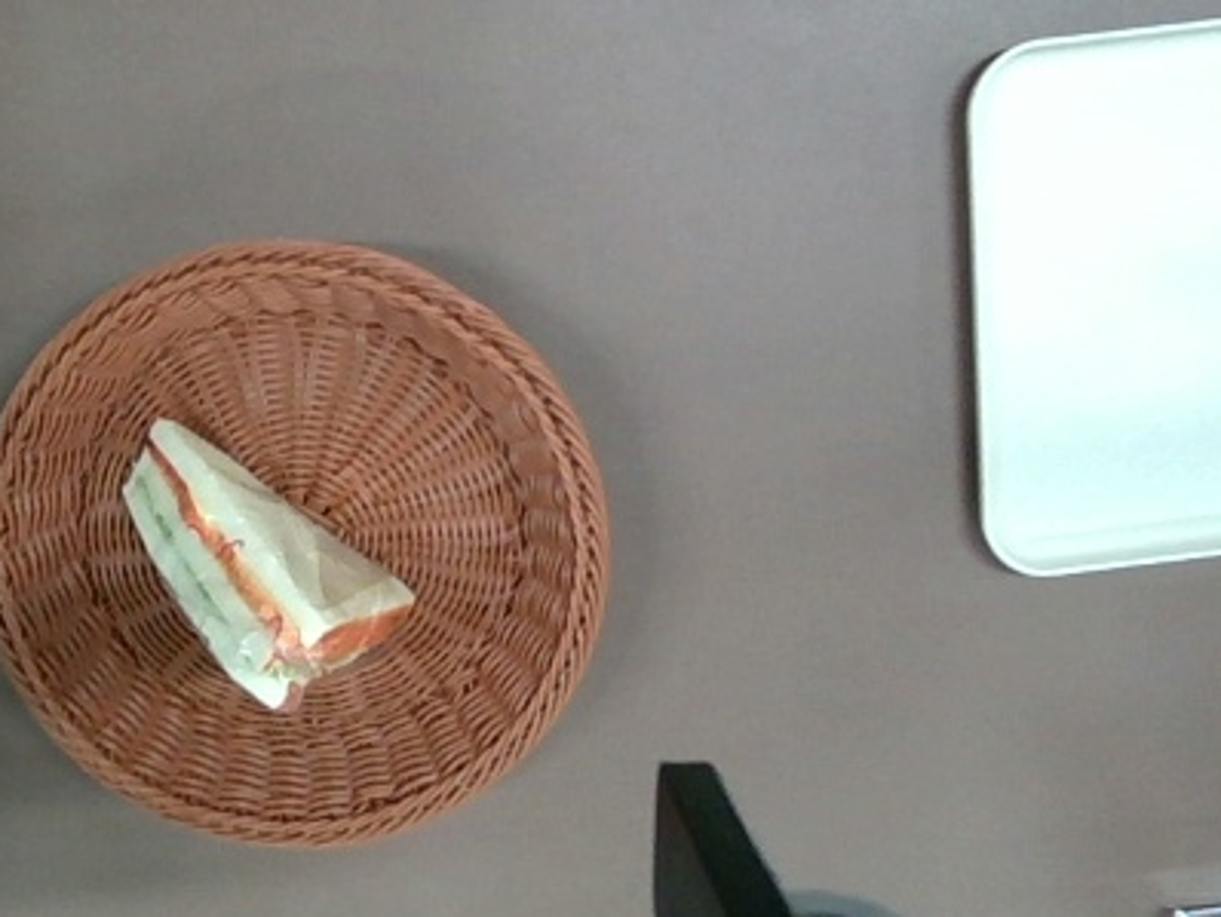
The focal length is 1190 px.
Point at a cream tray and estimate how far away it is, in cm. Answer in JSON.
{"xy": [1191, 277], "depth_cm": 58.3}
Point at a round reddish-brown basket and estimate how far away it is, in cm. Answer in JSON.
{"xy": [397, 372], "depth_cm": 57.3}
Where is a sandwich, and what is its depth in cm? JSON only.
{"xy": [256, 568], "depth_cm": 50.0}
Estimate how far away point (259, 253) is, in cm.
52.1
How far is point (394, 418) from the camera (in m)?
0.577
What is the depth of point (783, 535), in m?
0.606
